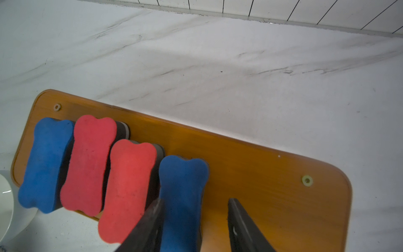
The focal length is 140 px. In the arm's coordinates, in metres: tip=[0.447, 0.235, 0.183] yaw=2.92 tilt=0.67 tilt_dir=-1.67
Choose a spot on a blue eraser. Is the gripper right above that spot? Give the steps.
Blue eraser: pixel (183, 180)
Spot straight below the gripper: (196, 206)
Gap right in the image ≈ -0.011 m
Gap up in the image ≈ 0.015 m
Image right, in the arm's axes = (cos(yaw), sin(yaw)) = (cos(2.92), sin(2.92)) = (-0.976, 0.220)
Image up, in the arm's axes = (-sin(yaw), cos(yaw)) = (-0.220, -0.976)
Move = gap right × image right + gap up × image up = -0.011 × (-0.976, 0.220) + 0.015 × (-0.220, -0.976) = (0.007, -0.017) m
New position = tip + move = (0.447, 0.235) + (0.007, -0.017) = (0.454, 0.218) m
Distance to move = √(0.007² + (-0.017)²) = 0.018 m
Lined up (within 0.02 m)? 0.018 < 0.02, so yes
